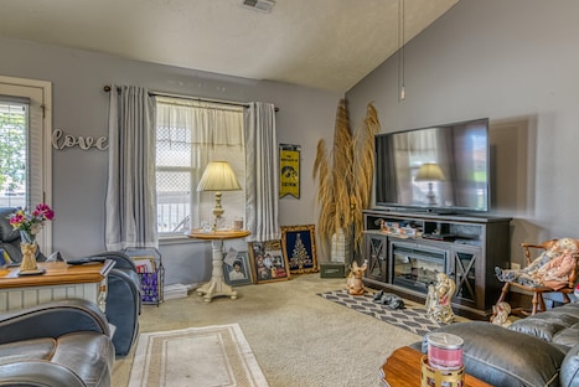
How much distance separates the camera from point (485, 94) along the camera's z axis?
12.7 ft

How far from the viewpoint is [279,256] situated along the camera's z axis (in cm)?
486

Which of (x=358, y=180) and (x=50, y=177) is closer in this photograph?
(x=50, y=177)

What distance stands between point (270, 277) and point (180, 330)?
1.75 meters

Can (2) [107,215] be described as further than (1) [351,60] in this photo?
No

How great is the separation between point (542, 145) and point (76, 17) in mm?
4143

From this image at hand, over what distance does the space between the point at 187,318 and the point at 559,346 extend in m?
2.89

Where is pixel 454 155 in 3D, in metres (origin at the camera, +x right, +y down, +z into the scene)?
(1.58, -0.36, 3.73)

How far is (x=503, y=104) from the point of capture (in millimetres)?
3706

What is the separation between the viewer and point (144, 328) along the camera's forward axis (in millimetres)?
3169

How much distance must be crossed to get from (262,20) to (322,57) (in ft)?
3.38

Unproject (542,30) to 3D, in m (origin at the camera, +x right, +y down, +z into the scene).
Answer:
(2.20, -1.41, 3.43)

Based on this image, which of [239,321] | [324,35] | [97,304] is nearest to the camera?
[97,304]

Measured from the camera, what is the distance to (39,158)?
3.65m

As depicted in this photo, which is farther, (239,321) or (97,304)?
(239,321)

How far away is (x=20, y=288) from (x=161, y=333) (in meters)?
1.31

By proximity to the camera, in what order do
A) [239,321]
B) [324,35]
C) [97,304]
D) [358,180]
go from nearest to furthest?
[97,304], [239,321], [324,35], [358,180]

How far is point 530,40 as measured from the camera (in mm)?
3521

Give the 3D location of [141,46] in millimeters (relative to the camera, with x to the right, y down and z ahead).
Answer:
(-1427, -1416, 3899)

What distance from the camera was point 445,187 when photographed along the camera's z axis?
3849mm

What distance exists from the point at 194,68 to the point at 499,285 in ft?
12.4

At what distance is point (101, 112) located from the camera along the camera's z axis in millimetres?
3945

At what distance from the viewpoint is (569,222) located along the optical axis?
3193 millimetres
